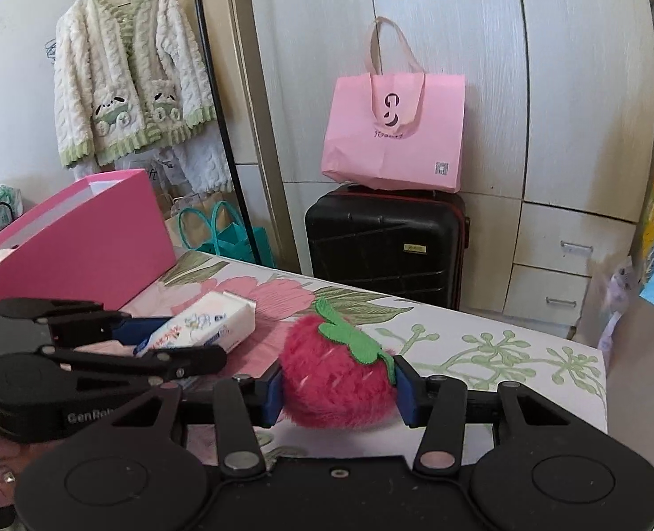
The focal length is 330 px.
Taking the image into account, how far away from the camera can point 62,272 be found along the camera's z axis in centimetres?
22.0

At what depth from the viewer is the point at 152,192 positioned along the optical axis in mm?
291

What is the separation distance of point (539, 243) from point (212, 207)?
1080 millimetres

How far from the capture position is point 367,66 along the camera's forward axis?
27.87 inches

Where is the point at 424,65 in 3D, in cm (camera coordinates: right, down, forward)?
(22.1, -47.3, 65.3)

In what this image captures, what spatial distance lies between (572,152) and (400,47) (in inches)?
18.58

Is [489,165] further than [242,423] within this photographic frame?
Yes

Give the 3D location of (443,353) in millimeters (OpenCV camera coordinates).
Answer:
(73, 55, 194)

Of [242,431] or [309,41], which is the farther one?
[309,41]

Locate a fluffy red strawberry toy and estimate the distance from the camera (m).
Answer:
(338, 383), 0.121 m

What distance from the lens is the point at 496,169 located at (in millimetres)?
709

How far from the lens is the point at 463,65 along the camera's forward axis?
2.002ft

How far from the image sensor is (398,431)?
0.501 ft

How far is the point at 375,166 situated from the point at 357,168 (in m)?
0.044

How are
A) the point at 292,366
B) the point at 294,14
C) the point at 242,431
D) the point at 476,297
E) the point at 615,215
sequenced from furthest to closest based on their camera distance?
1. the point at 476,297
2. the point at 294,14
3. the point at 615,215
4. the point at 292,366
5. the point at 242,431

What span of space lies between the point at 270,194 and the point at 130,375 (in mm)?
1162

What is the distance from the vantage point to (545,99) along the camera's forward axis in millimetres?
558

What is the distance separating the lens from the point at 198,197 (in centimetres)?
116.4
